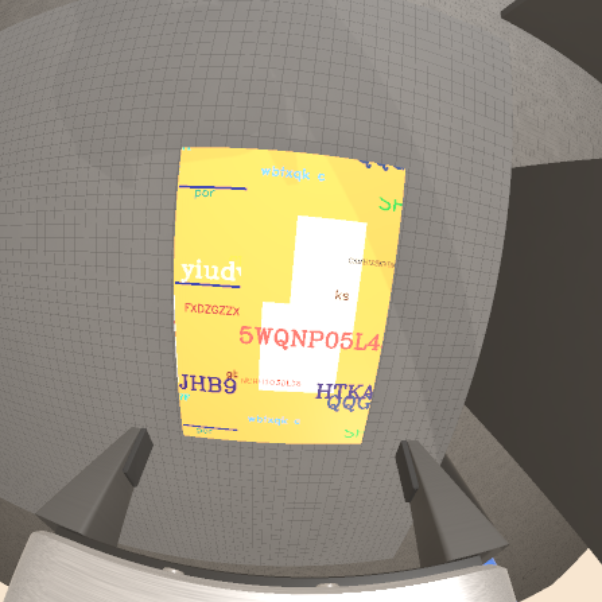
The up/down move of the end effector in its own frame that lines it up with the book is 1.0 cm up.
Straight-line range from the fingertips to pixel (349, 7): 27.5 cm.
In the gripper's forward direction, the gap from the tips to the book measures 10.9 cm.
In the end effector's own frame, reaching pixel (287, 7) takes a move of 0.0 cm to the right, 20.9 cm up and 16.4 cm forward.
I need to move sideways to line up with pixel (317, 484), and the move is 2.3 cm to the right.
